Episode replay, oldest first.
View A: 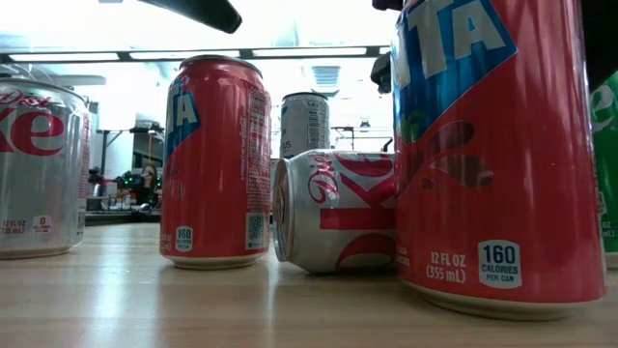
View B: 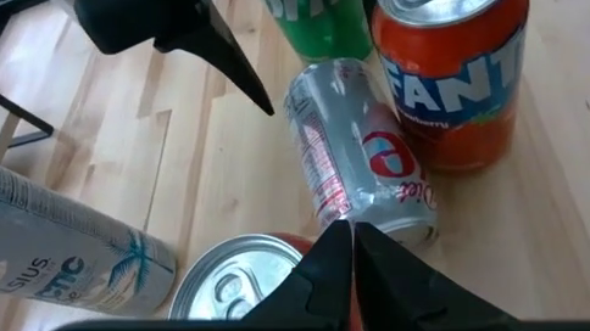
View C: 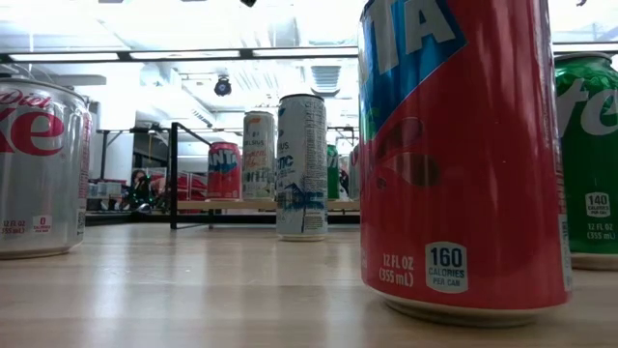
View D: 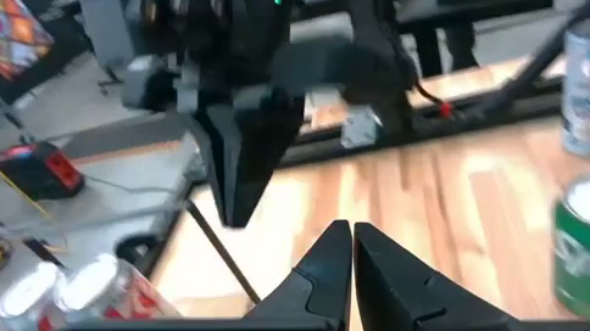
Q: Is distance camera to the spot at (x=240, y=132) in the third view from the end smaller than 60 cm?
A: yes
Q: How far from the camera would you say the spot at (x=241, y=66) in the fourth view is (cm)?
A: approx. 21.9 cm
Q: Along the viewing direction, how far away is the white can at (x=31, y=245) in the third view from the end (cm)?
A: approx. 20.0 cm
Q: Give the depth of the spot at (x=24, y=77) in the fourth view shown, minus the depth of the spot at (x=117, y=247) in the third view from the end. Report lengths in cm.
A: 404.0 cm
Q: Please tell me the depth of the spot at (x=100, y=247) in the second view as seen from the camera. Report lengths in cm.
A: approx. 23.6 cm
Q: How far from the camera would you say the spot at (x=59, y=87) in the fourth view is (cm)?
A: approx. 492.7 cm
